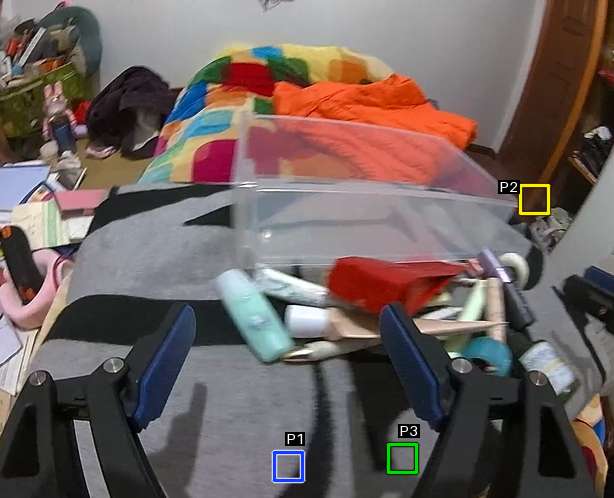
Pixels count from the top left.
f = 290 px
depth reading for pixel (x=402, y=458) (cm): 13
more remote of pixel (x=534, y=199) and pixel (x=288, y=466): pixel (x=534, y=199)
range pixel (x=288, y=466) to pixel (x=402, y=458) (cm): 6
